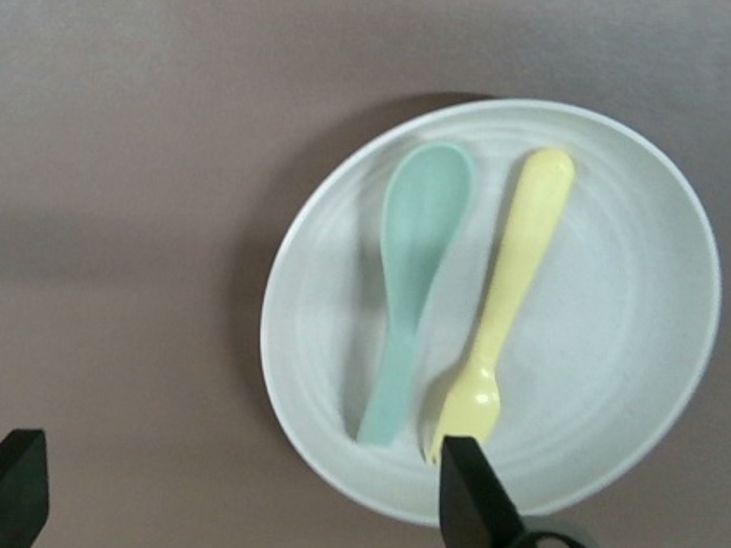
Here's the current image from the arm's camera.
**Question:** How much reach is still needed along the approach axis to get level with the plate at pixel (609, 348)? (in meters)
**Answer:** 0.153 meters

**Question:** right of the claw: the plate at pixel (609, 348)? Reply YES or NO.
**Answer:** YES

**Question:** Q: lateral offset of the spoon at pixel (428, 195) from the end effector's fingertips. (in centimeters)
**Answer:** 6.9 centimeters right

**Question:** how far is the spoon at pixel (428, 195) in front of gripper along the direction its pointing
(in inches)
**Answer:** 4.7 inches

